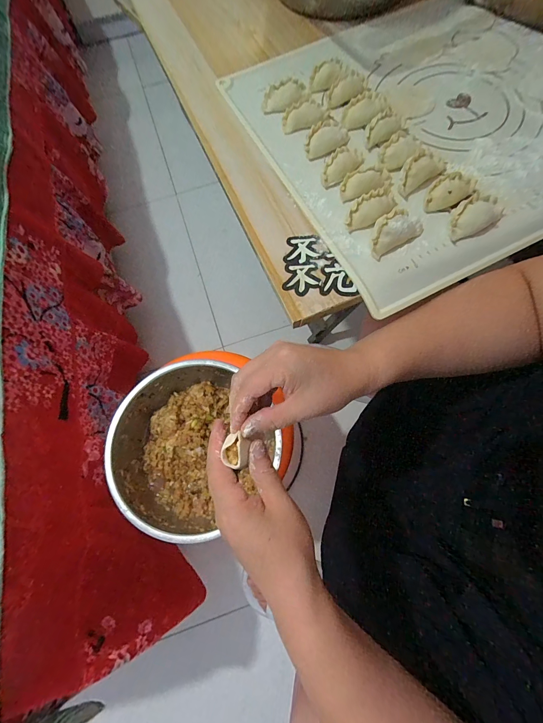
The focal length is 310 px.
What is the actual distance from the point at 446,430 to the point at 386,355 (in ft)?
0.708

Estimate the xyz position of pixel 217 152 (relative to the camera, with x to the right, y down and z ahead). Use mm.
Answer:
(-66, -252, 371)

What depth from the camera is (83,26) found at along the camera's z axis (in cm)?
130.7

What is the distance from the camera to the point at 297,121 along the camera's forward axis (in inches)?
14.69

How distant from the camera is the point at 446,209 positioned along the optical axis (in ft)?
1.051

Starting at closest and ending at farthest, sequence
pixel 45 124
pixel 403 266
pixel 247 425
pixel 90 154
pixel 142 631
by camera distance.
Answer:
pixel 247 425 → pixel 403 266 → pixel 142 631 → pixel 45 124 → pixel 90 154

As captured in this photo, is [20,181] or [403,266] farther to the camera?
[20,181]

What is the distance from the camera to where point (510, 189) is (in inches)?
12.84

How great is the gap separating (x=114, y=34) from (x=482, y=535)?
2113 mm

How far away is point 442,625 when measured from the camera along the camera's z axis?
32.4cm

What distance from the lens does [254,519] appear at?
22.6cm

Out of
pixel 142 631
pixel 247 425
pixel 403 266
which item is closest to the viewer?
pixel 247 425

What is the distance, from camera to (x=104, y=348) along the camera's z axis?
2.012 feet

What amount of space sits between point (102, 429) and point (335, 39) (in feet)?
2.335

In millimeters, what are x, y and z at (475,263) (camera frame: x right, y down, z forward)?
(206, -99, 310)

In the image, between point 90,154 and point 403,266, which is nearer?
point 403,266

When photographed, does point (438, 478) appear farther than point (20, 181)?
No

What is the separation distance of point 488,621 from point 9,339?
0.650 metres

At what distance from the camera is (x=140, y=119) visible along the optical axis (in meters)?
1.238

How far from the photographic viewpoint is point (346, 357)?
27.0 centimetres

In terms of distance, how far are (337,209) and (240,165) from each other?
132 mm

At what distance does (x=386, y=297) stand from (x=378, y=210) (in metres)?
0.093

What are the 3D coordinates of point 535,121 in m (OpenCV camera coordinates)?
(0.306, -0.278, 0.357)
